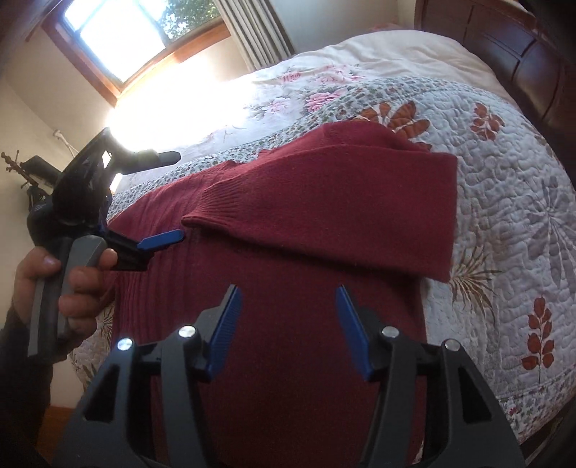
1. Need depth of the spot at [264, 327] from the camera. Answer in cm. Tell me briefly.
18.8 cm.
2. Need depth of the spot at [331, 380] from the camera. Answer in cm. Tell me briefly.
16.1 cm.
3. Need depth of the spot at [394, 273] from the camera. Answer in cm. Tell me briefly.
19.2 cm.
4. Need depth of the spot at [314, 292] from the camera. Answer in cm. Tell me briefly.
19.0 cm.
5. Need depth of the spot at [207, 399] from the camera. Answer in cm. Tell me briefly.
17.4 cm.
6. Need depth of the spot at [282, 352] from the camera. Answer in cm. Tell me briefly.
17.7 cm.
